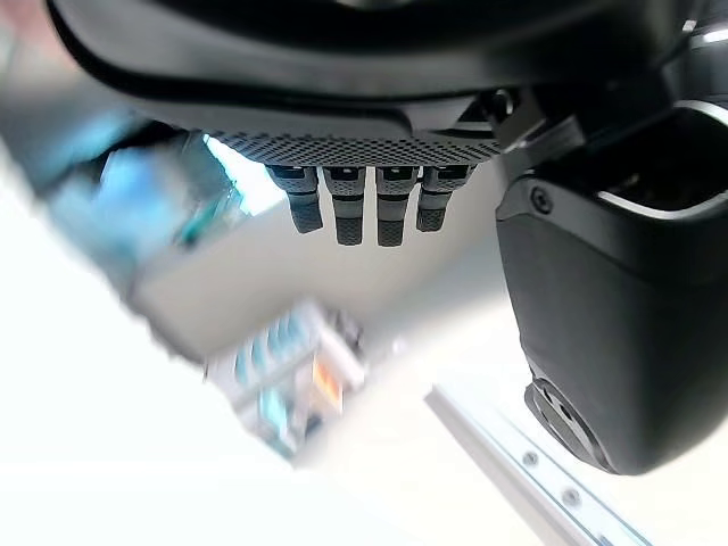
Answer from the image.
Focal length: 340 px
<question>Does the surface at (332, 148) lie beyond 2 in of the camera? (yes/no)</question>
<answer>Yes.</answer>
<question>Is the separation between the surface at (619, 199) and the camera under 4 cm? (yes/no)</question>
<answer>No.</answer>
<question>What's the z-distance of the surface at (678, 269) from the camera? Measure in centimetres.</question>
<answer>9 cm.</answer>
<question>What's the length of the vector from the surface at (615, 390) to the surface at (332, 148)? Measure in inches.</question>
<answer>5 in.</answer>
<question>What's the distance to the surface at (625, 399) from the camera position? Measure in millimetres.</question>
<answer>118 mm.</answer>
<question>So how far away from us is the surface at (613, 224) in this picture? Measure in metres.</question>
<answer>0.10 m.</answer>
